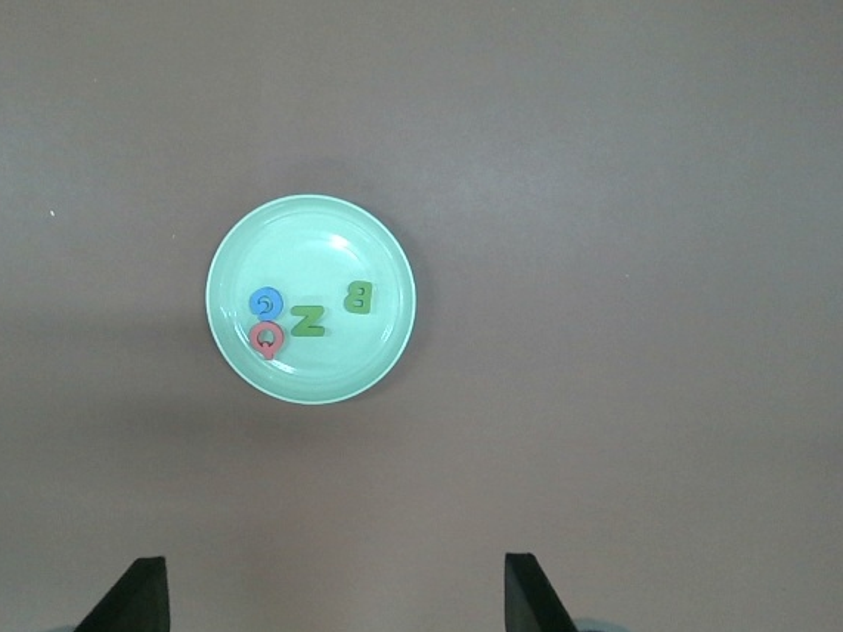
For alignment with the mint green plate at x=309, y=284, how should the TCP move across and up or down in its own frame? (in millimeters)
48 mm to the left, 84 mm up.
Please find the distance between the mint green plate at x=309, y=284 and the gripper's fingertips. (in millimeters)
416 mm.
